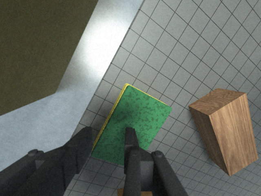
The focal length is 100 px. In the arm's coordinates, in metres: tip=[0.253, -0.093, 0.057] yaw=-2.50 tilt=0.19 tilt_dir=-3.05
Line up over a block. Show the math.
Block: at (226, 129)
Spot straight below the gripper: (109, 130)
Error right in the image: about 0.147 m
Error up in the image: about -0.002 m
Image right, in the arm's axes = (cos(yaw), sin(yaw)) = (cos(-2.50), sin(-2.50)) = (-0.801, -0.598)
Image up, in the arm's axes = (-sin(yaw), cos(yaw)) = (0.598, -0.801)
Move = error right * image right + error up * image up = 0.147 * (-0.801, -0.598) + (-0.002) * (0.598, -0.801) = (-0.119, -0.086) m
New position = tip + move = (0.253, -0.093) + (-0.119, -0.086) = (0.134, -0.179) m
Distance to move = sqrt((-0.119)^2 + (-0.086)^2) = 0.147 m
Already lined up (within 0.02 m)? 0.147 >= 0.02, so no
